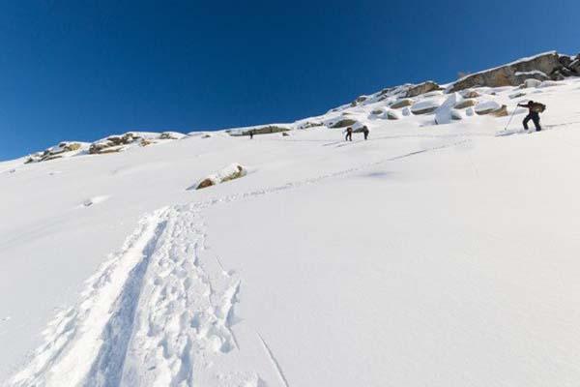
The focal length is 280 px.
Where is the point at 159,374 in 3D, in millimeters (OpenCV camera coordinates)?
(-1407, 1962, 2998)

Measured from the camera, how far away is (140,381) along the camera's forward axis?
2.96 meters

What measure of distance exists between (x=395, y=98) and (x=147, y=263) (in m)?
73.1

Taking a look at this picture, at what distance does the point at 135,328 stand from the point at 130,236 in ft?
17.8

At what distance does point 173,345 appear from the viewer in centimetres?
341

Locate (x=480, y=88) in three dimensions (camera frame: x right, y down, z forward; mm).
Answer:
(34465, -18934, 50000)

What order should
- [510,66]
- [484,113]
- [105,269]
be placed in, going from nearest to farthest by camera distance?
1. [105,269]
2. [484,113]
3. [510,66]

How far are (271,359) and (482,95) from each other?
51601 mm

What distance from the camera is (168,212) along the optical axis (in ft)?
37.9

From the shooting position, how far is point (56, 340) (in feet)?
12.6

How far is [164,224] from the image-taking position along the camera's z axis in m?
9.69

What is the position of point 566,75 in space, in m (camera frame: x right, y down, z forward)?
(49.09, -20.82, 49.09)

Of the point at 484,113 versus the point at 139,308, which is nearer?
the point at 139,308

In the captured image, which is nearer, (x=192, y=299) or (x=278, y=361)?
(x=278, y=361)

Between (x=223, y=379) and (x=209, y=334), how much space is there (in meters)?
0.85

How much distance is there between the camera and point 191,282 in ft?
16.5

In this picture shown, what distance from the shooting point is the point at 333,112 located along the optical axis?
7894 centimetres

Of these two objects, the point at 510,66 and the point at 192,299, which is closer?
the point at 192,299

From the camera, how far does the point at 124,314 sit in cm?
440

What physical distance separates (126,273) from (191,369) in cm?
391

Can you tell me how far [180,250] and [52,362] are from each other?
11.5 feet

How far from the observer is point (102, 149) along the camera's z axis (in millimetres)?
56375

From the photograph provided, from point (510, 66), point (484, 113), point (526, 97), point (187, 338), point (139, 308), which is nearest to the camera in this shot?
point (187, 338)
